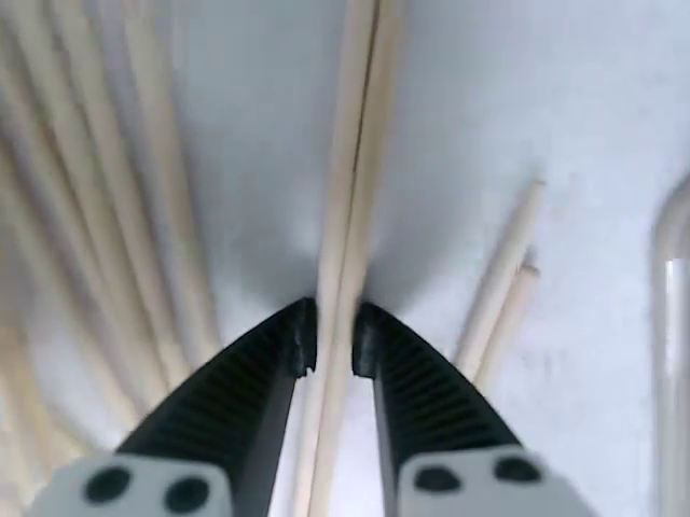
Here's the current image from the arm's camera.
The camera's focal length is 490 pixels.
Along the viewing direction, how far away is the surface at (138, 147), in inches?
~4.2 inches
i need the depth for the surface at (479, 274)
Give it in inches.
~4.6 inches
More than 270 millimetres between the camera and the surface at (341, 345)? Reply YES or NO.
NO
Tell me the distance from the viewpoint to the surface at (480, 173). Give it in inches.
~4.1 inches
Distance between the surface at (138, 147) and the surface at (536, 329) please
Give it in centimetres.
~10.4 centimetres
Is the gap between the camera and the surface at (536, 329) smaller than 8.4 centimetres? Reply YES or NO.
NO
